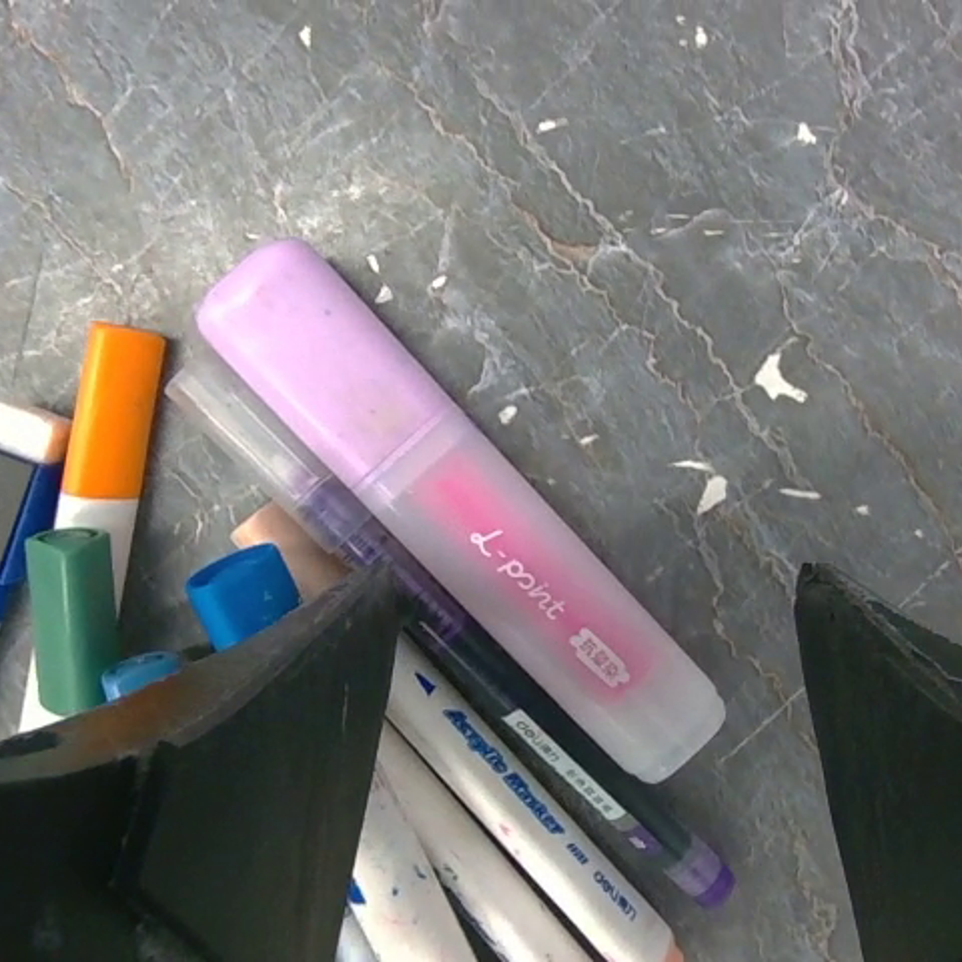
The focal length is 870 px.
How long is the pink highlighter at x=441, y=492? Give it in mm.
117 mm.
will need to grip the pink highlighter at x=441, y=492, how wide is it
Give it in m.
0.023 m.
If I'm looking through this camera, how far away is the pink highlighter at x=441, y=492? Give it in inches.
5.8 in.
